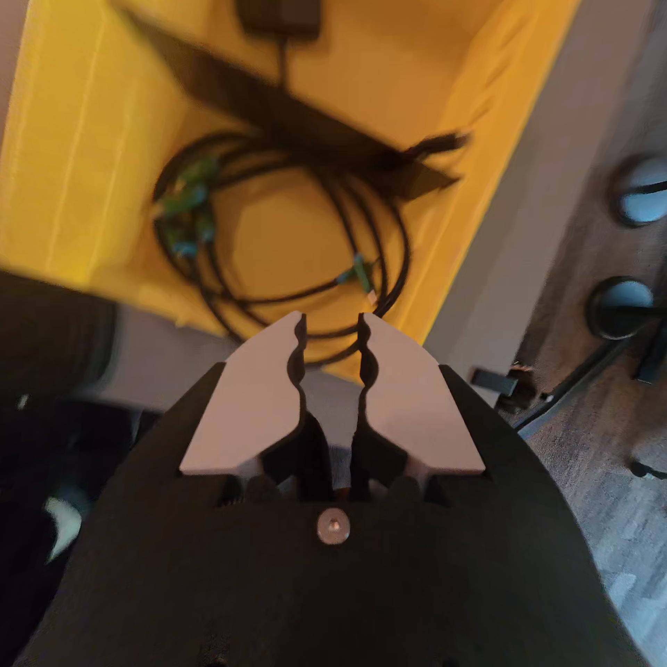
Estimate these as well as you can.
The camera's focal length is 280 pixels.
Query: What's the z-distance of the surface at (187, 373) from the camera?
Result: 0.251 metres
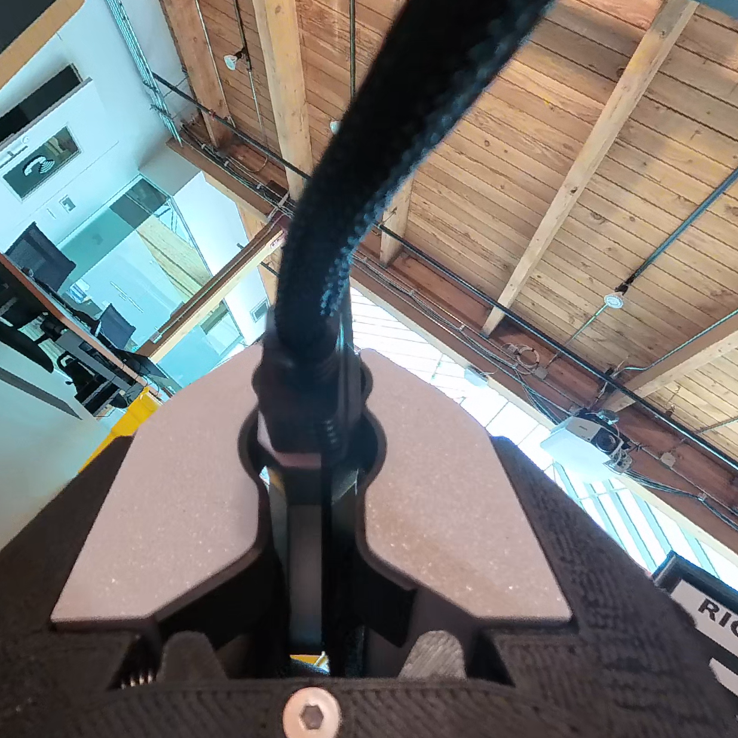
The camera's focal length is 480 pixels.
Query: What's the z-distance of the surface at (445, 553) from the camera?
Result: 0.071 metres
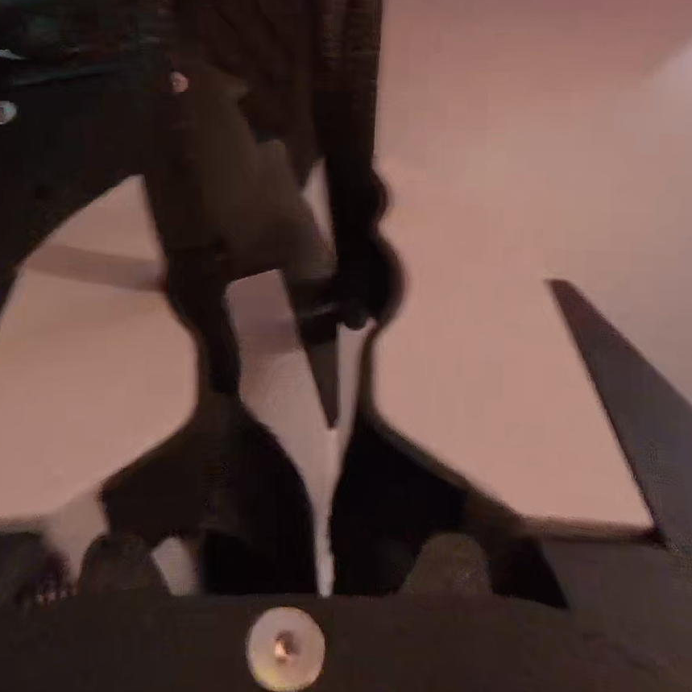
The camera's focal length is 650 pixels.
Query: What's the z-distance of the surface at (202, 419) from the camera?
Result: 0.075 metres
